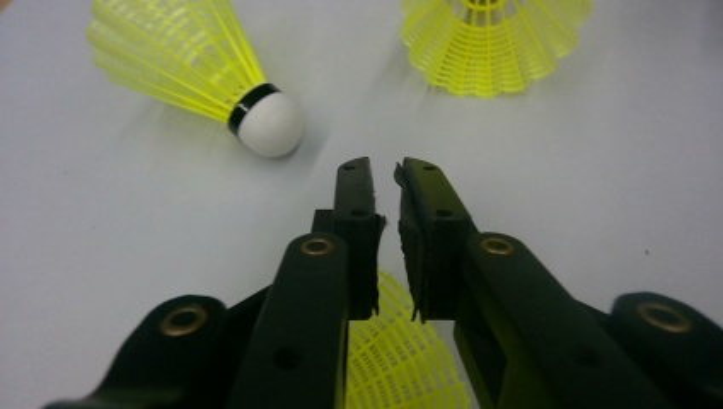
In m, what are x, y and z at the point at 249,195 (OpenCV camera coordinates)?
(-0.048, -0.004, 0.160)

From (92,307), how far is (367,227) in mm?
136

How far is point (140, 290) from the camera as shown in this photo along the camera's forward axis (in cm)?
15.0

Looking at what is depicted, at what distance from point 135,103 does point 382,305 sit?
16.4 centimetres

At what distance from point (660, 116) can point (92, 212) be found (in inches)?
9.68

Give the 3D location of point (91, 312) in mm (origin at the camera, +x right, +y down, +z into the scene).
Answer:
(-110, 44, 150)

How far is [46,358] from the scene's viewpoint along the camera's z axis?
0.475 ft

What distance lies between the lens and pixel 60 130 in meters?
0.19

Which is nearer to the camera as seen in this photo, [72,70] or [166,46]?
[166,46]

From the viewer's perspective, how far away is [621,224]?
0.435ft

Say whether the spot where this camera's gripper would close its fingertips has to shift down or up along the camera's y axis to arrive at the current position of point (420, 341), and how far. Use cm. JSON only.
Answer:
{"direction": "down", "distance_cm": 4.5}

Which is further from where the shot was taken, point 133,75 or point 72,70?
point 72,70

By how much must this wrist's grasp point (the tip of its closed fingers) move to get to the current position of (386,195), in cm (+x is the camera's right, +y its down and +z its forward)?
(0.0, -0.6, 3.5)

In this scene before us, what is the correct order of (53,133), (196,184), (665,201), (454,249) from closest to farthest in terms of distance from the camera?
1. (454,249)
2. (665,201)
3. (196,184)
4. (53,133)

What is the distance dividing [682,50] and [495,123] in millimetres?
86

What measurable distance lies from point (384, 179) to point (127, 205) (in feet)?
0.38

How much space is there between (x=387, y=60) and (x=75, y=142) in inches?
6.37

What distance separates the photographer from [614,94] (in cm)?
15.2

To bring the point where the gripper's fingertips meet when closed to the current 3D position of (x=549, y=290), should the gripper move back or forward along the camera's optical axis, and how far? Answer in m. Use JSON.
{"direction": "back", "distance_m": 0.048}

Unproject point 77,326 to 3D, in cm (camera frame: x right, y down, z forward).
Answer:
(-11.5, 4.9, 14.8)

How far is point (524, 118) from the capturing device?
155 millimetres

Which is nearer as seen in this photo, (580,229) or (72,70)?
(580,229)

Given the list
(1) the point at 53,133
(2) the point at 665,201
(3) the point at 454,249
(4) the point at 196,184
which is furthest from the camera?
(1) the point at 53,133

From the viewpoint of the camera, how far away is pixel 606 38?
0.16 m

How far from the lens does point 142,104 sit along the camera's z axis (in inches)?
7.44

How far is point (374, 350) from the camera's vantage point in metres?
0.13

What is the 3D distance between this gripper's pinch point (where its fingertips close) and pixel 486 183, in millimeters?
53
